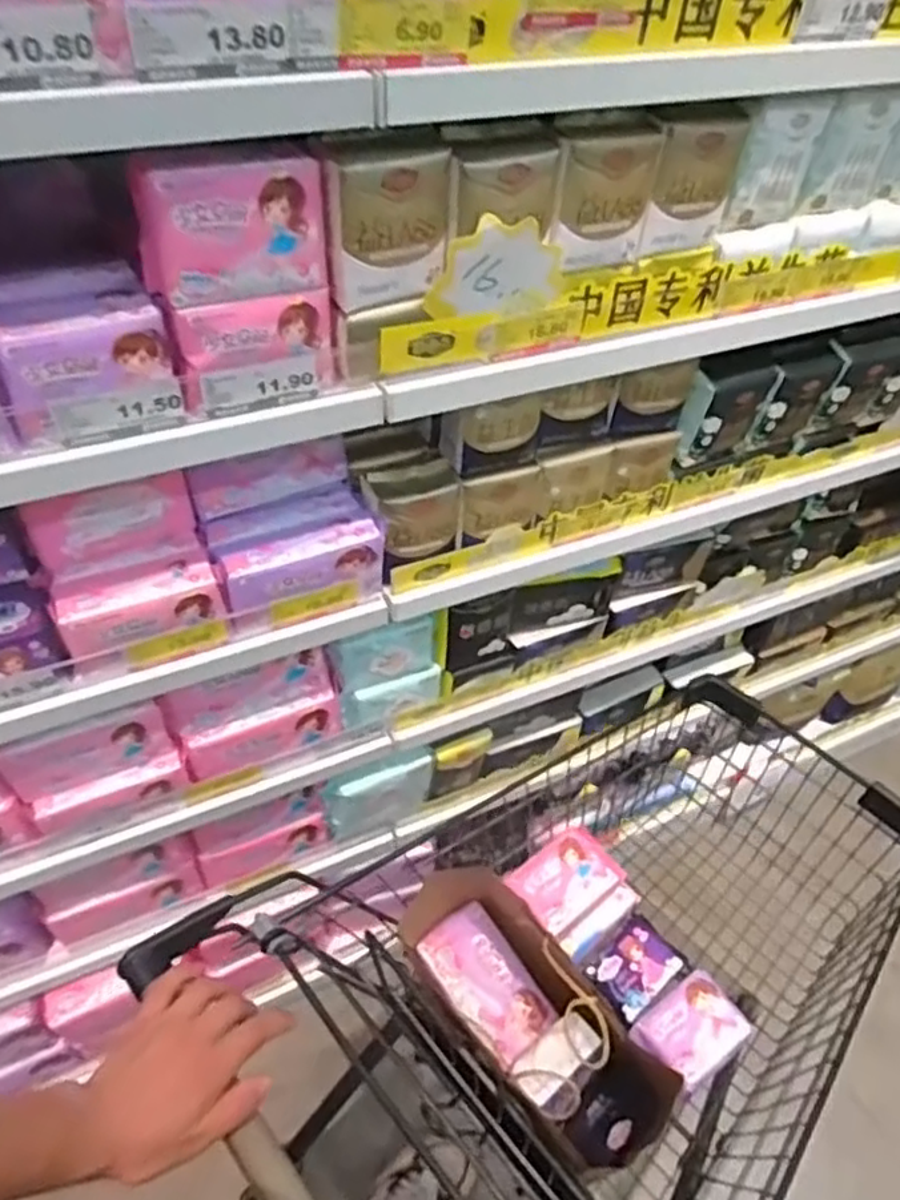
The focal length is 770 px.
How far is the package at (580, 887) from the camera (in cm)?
101.2
